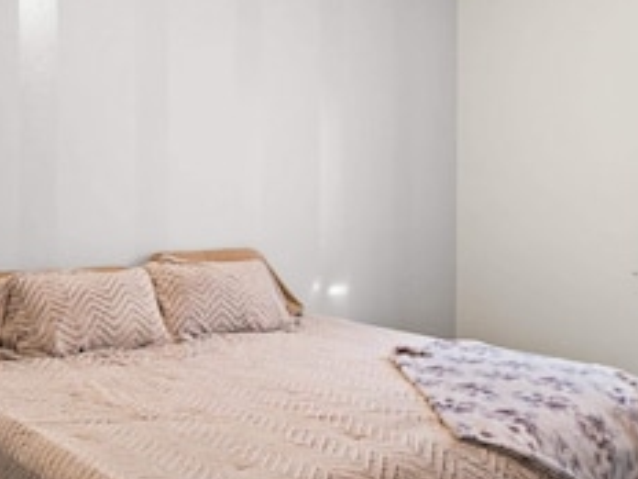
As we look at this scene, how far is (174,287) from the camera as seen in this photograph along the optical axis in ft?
10.9

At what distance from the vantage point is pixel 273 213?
4016mm

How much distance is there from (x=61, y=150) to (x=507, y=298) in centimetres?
243

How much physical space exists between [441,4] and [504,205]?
1.19m

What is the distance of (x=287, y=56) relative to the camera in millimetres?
4006

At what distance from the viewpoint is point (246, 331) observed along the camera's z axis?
336 cm

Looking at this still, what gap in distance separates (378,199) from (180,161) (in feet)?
3.86

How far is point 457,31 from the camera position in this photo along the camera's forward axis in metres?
4.67

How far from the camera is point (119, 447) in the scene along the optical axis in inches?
76.4

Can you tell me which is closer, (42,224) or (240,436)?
(240,436)

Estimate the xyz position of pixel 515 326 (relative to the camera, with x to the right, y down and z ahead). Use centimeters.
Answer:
(104, 45, 442)

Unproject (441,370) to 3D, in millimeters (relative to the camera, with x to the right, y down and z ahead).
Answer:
(384, 409, 2647)

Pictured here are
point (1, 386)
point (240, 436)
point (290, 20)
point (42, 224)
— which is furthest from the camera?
point (290, 20)

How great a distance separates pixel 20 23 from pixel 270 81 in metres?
1.20

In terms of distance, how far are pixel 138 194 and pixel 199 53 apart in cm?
70

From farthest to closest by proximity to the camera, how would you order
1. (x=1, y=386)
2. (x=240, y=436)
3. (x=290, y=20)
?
(x=290, y=20) → (x=1, y=386) → (x=240, y=436)

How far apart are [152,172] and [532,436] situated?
2108 millimetres

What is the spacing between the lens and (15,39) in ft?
10.6

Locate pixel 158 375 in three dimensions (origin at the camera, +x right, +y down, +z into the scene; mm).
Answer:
(-513, 427, 2642)

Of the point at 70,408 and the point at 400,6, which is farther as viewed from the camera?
the point at 400,6

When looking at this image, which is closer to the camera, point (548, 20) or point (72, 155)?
point (72, 155)

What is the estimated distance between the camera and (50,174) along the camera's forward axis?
11.0 feet

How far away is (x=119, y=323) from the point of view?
3.05m
